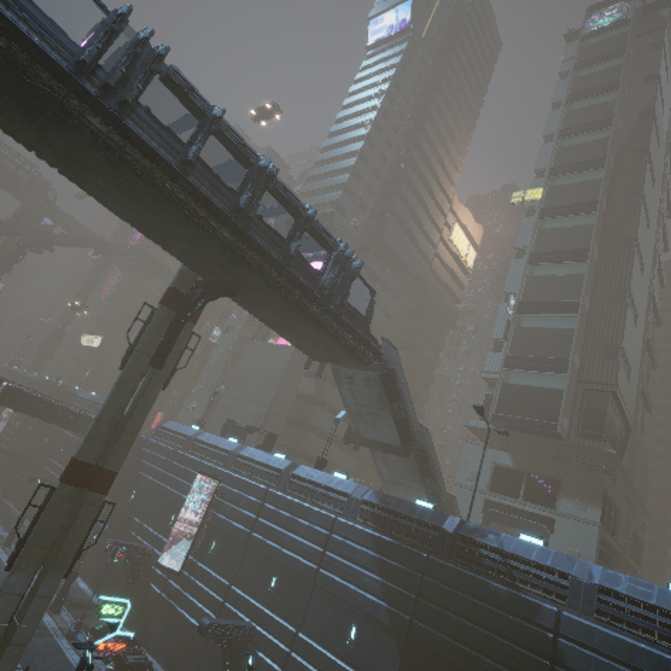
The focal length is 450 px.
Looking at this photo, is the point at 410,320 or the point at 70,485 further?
the point at 410,320

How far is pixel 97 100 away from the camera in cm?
1422

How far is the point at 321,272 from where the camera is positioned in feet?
75.2

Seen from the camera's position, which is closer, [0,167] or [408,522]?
[408,522]

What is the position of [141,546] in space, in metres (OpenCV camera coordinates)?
(-14.21, 15.37, 33.59)

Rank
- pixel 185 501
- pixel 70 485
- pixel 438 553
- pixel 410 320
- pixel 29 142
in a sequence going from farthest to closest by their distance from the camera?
pixel 410 320, pixel 185 501, pixel 438 553, pixel 70 485, pixel 29 142

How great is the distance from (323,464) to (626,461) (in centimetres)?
3054

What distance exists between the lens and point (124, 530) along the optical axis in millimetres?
37377

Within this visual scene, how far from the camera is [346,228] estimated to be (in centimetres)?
5959

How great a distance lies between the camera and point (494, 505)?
41.0m

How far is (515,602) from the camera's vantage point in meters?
19.8

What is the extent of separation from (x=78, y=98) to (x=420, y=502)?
24732 mm

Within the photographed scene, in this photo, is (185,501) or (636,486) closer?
(185,501)

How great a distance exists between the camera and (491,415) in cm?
4184

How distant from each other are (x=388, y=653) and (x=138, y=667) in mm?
14452

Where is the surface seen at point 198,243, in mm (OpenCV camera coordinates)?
(-5970, -4006, 19523)

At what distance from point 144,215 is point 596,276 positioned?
43216 mm

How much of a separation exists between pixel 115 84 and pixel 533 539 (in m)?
25.9

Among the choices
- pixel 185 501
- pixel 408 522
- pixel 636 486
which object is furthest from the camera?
pixel 636 486

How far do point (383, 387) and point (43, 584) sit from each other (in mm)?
19240

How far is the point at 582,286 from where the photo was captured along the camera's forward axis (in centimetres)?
4309

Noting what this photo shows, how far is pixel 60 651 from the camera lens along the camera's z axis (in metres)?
25.8

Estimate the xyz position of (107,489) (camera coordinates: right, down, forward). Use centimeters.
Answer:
(-1052, 707, 2103)
